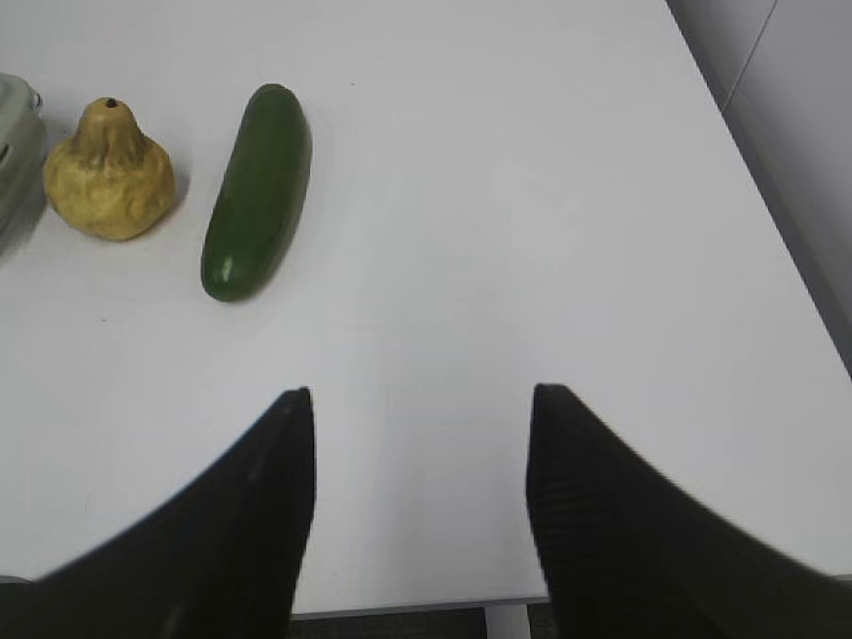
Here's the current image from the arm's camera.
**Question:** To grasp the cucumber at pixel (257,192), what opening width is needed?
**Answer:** 5.3 cm wide.

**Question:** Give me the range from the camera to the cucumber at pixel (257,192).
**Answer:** Roughly 41.1 cm.

